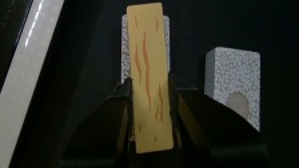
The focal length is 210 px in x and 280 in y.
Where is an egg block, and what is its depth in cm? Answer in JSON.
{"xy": [150, 72], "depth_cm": 13.5}
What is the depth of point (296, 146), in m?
0.162
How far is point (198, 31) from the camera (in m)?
0.173
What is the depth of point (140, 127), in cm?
13.2
